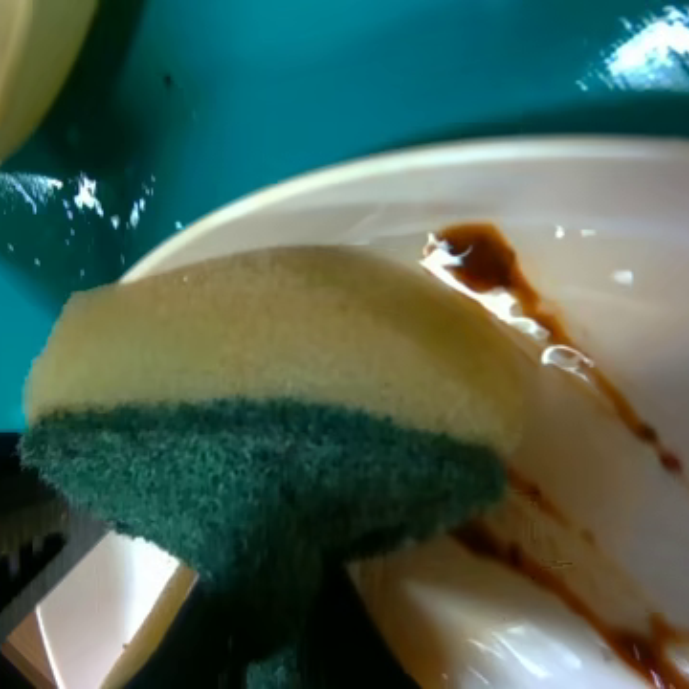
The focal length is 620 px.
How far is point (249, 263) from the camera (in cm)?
7.5
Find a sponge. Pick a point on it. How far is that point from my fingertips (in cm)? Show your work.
Where the fingertips would meet: pixel (270, 570), depth ≈ 9.5 cm
Sponge: pixel (274, 391), depth ≈ 6.5 cm
Ahead = object depth - fingertip depth = 6.5 - 9.5 = -3.0 cm
Right of the fingertips ≈ 0.0 cm
Down from the fingertips ≈ -3.0 cm
Total distance = sqrt(ahead^2 + right^2 + down^2) = sqrt((-3.0)^2 + 0.0^2 + (-3.0)^2) = 4.2 cm
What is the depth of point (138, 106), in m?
0.106
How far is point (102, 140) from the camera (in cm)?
11.5
